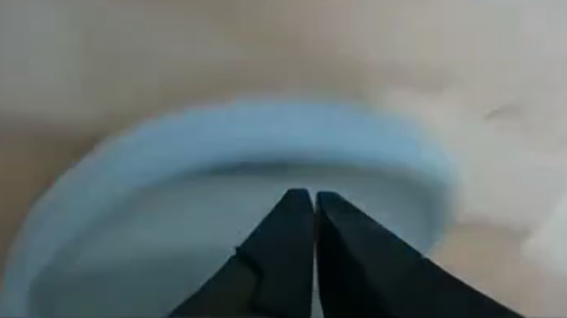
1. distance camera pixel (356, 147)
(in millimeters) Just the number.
156
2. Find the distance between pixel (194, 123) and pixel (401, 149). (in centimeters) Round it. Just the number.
6
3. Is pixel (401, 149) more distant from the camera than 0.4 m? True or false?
false
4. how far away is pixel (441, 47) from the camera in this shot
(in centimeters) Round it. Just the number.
15
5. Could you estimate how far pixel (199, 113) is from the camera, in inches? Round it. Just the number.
6
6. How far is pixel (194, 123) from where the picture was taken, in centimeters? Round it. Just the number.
14
